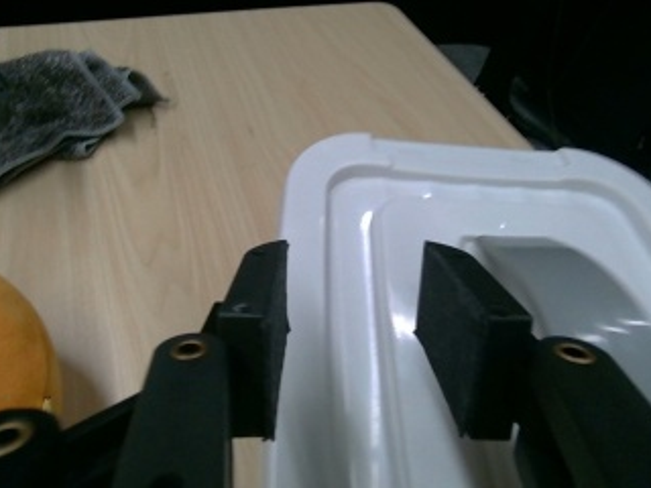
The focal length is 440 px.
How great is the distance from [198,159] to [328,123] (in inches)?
5.10

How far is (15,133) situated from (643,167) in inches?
70.48

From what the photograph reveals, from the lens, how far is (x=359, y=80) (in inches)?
18.67

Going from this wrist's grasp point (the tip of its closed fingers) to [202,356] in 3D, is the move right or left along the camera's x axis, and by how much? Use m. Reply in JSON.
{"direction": "left", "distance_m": 0.023}

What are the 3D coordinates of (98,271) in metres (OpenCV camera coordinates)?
(-0.152, 0.018, 0.291)

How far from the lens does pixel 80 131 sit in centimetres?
35.0

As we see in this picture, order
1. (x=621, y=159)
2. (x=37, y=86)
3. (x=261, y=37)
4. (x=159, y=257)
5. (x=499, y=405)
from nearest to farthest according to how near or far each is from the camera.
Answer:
(x=499, y=405), (x=159, y=257), (x=37, y=86), (x=261, y=37), (x=621, y=159)

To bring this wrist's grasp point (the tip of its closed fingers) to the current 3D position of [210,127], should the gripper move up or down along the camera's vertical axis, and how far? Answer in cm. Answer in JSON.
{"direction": "up", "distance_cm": 11.2}

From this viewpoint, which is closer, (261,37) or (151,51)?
(151,51)

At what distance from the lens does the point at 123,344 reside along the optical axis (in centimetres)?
26.2

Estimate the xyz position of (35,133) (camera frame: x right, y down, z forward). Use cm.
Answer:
(-22.5, -8.6, 33.4)

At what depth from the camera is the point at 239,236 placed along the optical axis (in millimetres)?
323

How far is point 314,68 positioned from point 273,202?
20.5 cm

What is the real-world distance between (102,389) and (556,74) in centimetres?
162.9

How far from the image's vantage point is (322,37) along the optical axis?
0.520 metres

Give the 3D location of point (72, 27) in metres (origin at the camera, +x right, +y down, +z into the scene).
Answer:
(-0.276, -0.236, 0.469)

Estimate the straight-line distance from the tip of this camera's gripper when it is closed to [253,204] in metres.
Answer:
0.243

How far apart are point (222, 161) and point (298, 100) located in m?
0.115

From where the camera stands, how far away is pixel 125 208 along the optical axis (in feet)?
1.072

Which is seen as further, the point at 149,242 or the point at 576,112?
the point at 576,112

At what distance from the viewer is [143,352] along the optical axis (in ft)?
0.854

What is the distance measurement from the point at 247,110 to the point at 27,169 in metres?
0.191

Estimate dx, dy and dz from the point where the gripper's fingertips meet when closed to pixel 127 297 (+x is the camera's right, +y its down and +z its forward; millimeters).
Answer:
(-134, 28, 169)

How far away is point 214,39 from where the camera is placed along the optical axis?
488mm

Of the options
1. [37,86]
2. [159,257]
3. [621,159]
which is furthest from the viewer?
[621,159]

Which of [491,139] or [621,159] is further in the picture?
[621,159]

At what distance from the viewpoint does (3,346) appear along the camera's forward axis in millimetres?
181
